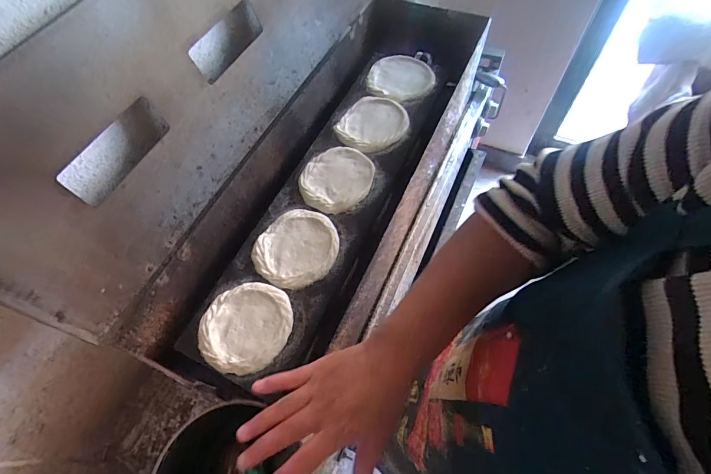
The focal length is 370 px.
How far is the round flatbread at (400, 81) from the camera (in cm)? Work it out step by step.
Endpoints: (365, 78), (435, 78)
Real size ~ 15.4 cm
Size in the image = 435 - 365 = 70 px
Depth = focal length * real size / size in the image = 370 * 15.4 / 70 = 81.4 cm
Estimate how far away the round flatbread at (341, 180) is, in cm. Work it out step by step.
Endpoints: (298, 179), (374, 179)
Real size ~ 14.2 cm
Size in the image = 374 - 298 = 76 px
Depth = focal length * real size / size in the image = 370 * 14.2 / 76 = 69.1 cm
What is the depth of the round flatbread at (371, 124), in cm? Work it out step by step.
Endpoints: (333, 125), (410, 124)
Real size ~ 15.5 cm
Size in the image = sqrt((410 - 333)**2 + (125 - 124)**2) = 77 px
Depth = focal length * real size / size in the image = 370 * 15.5 / 77 = 74.5 cm
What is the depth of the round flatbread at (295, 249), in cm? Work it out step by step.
Endpoints: (251, 249), (339, 249)
Real size ~ 14.8 cm
Size in the image = 339 - 251 = 88 px
Depth = focal length * real size / size in the image = 370 * 14.8 / 88 = 62.2 cm
